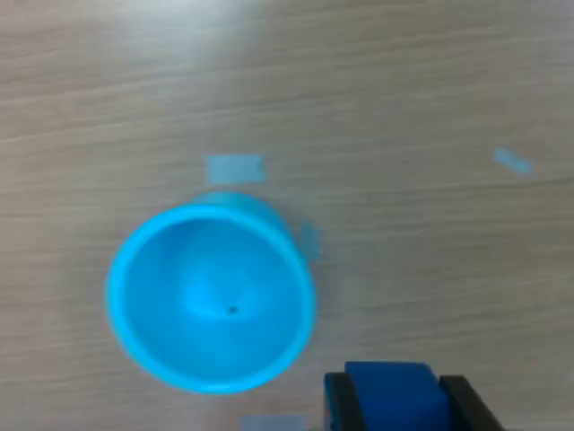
**Is pixel (32, 77) more in the foreground than pixel (140, 397)? Return JSON.**
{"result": true}

**Find the depth of pixel (133, 175). [cm] Return JSON.**
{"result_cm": 32.6}

**Depth of pixel (326, 50) from the viewer? [cm] Return JSON.**
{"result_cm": 30.4}

**Along the viewing direction, how far away is pixel (103, 95)? [cm] Return JSON.**
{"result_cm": 31.4}

**Let me know whether pixel (425, 307) is farther from the camera than 48 cm. Return JSON.**
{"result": false}

**Kindly provide the distance between pixel (425, 307) and pixel (326, 50). [cm] Return JSON.**
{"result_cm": 16.6}

**In this picture, how far from the camera is pixel (369, 98)? [cm] Return JSON.**
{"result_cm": 31.0}

**Please give distance of pixel (140, 397) from pixel (32, 77). [cm] Return JSON.**
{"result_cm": 21.0}

